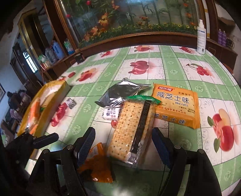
Operator: Which is farther away in this picture, the surface at (128, 127) or the table seen at (173, 72)?
Robot: the table seen at (173, 72)
Operator: The cracker pack seen at (131, 129) from the table seen at (173, 72), distance?
Robot: 0.201 meters
Operator: The cracker pack seen at (131, 129) and the surface at (50, 66): which one is nearer to the camera?
Robot: the cracker pack seen at (131, 129)
Operator: Camera-to-surface at (114, 146) range?
Robot: 0.116 meters
Operator: From where the camera stands, is the surface at (175, 35) or the surface at (144, 49) closer?
Robot: the surface at (144, 49)
